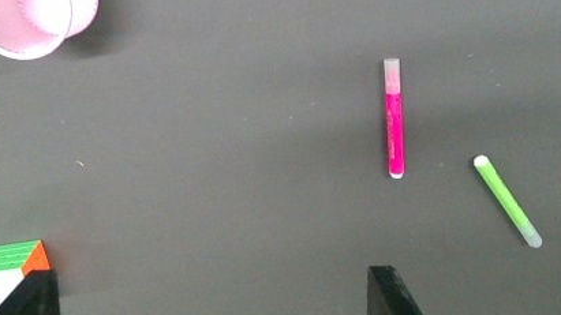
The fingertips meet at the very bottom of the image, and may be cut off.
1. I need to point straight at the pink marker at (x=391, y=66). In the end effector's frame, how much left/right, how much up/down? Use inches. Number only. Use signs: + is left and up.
[-6.2, 2.6]
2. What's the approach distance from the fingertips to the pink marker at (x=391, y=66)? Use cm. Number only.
39.5
